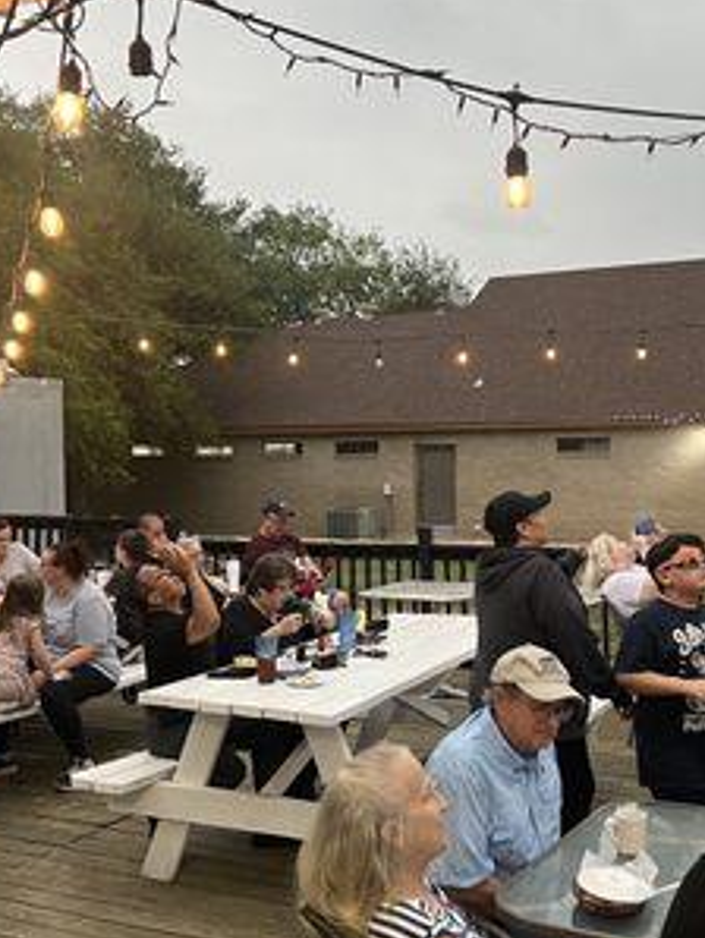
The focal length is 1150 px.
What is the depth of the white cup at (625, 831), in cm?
306.1
